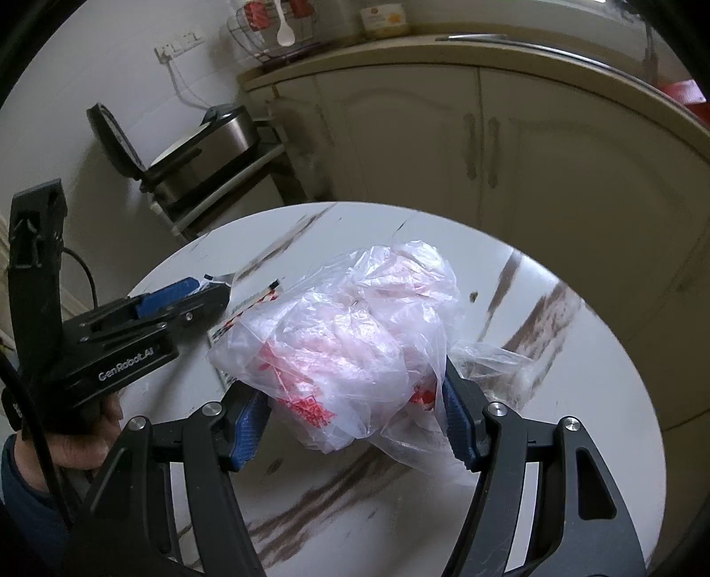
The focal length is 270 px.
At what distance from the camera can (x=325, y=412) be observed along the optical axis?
0.253ft

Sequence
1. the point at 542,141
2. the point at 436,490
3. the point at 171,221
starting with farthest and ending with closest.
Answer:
the point at 171,221, the point at 542,141, the point at 436,490

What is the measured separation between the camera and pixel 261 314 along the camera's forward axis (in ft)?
0.311

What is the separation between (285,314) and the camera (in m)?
0.093

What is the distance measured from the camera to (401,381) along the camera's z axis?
82 mm

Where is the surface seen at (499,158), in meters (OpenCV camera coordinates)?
(0.248, -0.212, 0.365)

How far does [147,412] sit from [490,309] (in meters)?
0.240

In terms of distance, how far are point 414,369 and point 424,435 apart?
1.66 inches

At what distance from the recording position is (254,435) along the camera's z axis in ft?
0.256

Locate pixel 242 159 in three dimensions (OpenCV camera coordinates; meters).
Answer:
(-0.295, -0.349, 0.648)

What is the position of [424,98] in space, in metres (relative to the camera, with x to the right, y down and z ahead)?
(0.131, -0.327, 0.381)

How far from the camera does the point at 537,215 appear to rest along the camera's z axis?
15.07 inches

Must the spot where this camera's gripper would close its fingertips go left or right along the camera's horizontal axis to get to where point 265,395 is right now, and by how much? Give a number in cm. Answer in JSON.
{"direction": "left", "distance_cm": 3.1}

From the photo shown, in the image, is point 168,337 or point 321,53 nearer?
point 168,337

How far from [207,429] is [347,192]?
31.41 inches

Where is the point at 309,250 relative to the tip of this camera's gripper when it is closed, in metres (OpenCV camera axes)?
(-0.030, -0.063, 0.064)

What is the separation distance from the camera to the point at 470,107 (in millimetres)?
335

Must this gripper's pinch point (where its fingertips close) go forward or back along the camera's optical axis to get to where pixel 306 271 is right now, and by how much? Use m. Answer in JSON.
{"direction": "forward", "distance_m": 0.052}

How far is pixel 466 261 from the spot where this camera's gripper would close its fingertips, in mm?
88

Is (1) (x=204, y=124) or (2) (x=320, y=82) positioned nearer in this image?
(2) (x=320, y=82)

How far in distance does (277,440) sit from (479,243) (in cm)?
16.3

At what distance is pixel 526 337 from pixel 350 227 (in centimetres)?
13.8

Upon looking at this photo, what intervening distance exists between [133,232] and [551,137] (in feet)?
3.704

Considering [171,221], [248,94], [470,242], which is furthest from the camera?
[248,94]

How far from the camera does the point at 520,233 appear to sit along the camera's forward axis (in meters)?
0.439

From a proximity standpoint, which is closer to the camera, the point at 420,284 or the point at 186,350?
the point at 420,284

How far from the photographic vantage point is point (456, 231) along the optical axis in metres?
0.167
